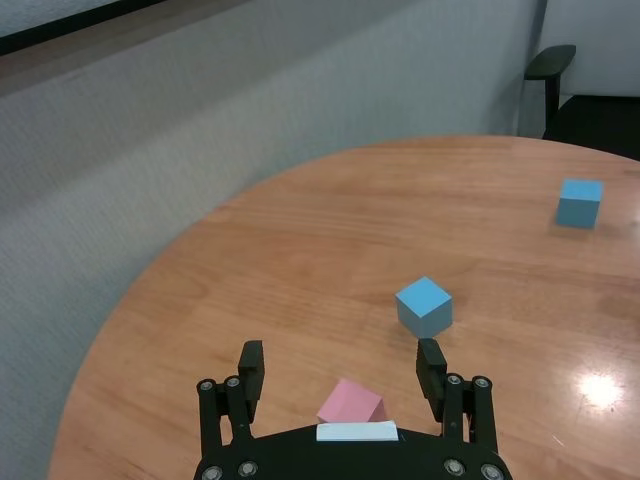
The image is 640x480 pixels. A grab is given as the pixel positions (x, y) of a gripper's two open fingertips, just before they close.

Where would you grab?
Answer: [[544, 207], [610, 215]]

